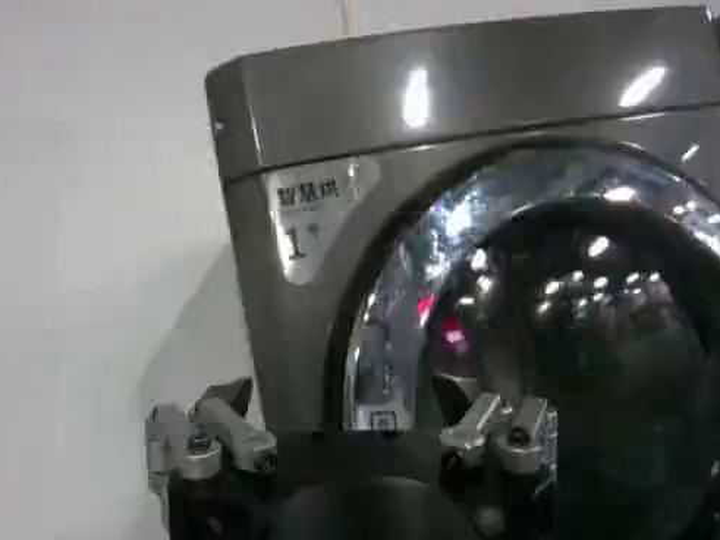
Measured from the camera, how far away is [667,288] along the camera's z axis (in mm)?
613

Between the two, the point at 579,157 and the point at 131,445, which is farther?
the point at 131,445

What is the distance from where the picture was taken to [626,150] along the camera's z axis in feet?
2.012

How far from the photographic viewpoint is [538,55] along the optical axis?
0.624 meters

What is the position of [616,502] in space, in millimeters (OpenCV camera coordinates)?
(300, 273, 583)

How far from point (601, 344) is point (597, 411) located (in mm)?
80

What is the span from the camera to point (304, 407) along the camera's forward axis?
51.0 centimetres

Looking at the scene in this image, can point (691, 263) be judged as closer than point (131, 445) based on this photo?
Yes

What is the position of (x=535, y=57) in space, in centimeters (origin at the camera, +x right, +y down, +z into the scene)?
(21.8, -26.5, 62.3)

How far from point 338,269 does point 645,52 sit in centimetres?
50.2

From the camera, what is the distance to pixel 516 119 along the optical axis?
603mm

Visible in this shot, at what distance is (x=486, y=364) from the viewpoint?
576 mm

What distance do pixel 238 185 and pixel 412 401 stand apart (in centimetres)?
30.7

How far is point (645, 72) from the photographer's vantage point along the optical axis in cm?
65.4

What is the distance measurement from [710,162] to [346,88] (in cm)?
47.8

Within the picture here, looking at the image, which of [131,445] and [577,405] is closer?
[577,405]

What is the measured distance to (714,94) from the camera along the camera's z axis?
2.203 feet

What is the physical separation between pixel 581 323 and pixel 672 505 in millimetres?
235

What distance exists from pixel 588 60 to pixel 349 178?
0.354 m

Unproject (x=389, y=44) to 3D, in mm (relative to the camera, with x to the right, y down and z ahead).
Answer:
(34, -271, 588)

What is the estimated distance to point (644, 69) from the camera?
65.4 cm
